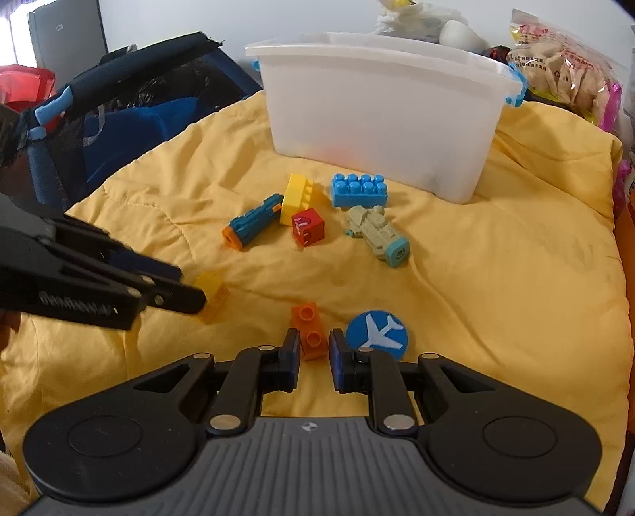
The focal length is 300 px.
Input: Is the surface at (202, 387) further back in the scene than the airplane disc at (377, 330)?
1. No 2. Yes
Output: 1. No
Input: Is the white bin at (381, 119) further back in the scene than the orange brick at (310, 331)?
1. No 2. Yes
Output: 2. Yes
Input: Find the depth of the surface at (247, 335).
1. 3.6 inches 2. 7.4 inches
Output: 2. 7.4 inches
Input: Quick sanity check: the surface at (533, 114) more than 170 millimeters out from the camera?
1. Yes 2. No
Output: 1. Yes
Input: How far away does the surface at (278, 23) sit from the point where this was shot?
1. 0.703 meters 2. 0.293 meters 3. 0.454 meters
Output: 1. 0.703 meters
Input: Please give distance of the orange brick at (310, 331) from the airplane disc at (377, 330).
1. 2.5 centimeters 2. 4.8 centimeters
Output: 2. 4.8 centimeters
